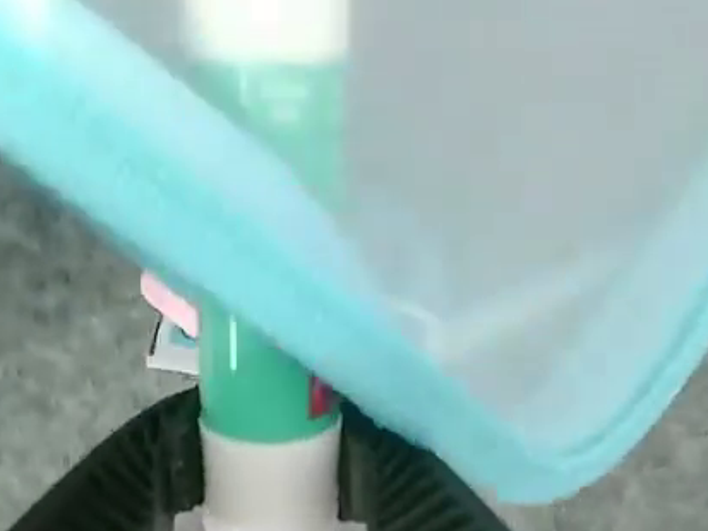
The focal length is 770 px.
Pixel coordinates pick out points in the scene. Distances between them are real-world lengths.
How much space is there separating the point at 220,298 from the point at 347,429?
0.113ft

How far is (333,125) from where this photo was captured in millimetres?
102

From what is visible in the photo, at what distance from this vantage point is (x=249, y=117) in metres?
0.10

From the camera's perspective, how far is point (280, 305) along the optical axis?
0.10 meters

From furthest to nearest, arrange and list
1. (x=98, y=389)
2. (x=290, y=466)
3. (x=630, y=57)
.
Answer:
(x=98, y=389)
(x=630, y=57)
(x=290, y=466)

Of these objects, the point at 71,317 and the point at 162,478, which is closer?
the point at 162,478

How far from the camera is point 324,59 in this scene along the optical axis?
0.10 m

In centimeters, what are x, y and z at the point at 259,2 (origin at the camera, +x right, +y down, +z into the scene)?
(-1.1, -3.1, 9.3)

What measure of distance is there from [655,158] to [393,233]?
0.226ft

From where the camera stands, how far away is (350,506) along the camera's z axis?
0.394 ft

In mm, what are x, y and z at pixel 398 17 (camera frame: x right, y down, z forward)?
(10, -58, 186)

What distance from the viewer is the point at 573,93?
19.6cm

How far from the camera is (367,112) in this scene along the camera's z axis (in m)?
0.19

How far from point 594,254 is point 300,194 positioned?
12.8 cm

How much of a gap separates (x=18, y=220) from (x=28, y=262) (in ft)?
0.04

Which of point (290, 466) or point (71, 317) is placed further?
point (71, 317)

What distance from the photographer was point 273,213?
101 mm

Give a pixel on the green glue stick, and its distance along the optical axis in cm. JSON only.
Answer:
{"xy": [264, 485], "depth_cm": 11.8}
